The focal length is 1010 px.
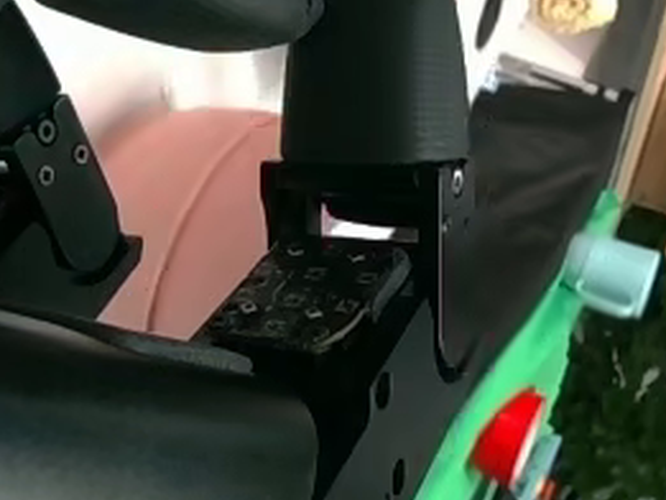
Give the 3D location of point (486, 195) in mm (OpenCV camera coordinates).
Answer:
(160, -58, 1052)

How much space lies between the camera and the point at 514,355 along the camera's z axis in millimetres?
976

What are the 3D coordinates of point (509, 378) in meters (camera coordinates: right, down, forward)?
(0.169, 0.123, 0.978)

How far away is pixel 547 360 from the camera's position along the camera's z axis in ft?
3.532

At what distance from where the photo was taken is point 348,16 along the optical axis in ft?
0.423

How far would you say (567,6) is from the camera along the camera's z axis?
0.724m

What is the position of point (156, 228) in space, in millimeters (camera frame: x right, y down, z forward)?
(-61, -8, 352)

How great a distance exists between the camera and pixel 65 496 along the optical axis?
0.228 feet

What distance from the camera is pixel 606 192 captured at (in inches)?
46.70

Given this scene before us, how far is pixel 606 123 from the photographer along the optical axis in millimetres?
1127

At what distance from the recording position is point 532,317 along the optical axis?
995mm

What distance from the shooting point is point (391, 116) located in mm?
126
